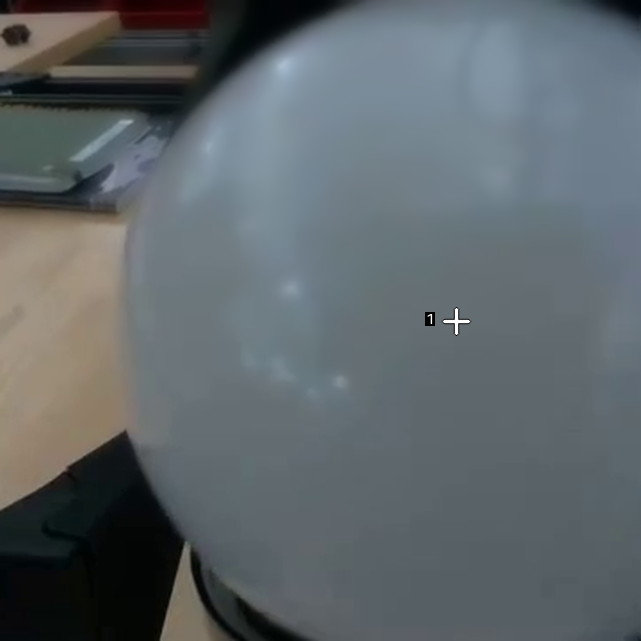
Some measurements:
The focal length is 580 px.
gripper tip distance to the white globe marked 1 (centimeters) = 5.8
